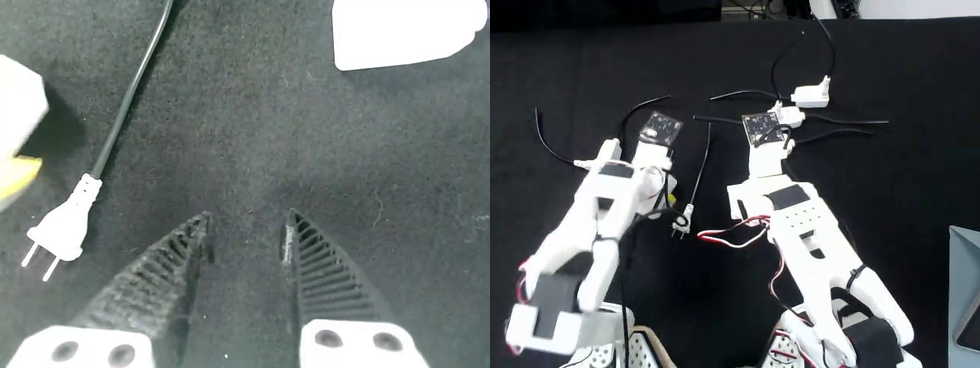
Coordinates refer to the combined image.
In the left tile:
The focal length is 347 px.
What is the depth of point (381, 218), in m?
0.15
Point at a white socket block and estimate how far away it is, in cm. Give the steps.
Location: (398, 31)
Edge pixels: (333, 35), (474, 35)
Size in pixels = 474 - 333 = 141 px
Actual size ≈ 5.7 cm
Depth = focal length * actual size / size in pixels = 347 * 5.7 / 141 = 14.0 cm
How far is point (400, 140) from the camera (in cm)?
14.9
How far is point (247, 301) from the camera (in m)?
0.16
